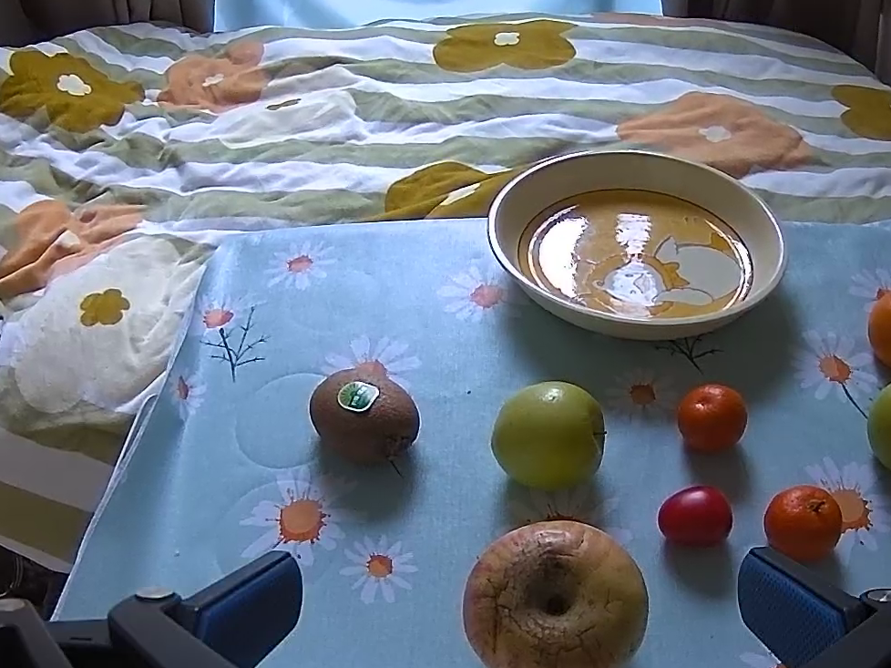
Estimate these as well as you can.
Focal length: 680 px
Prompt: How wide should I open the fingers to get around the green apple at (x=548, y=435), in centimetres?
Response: 5.3 cm.

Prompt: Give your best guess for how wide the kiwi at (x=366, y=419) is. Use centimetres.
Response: 5.2 cm.

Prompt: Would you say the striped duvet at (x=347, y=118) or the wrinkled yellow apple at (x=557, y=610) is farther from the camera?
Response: The striped duvet.

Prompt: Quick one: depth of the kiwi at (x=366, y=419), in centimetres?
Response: 33.2 cm.

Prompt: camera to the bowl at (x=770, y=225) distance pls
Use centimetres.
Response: 43.3 cm.

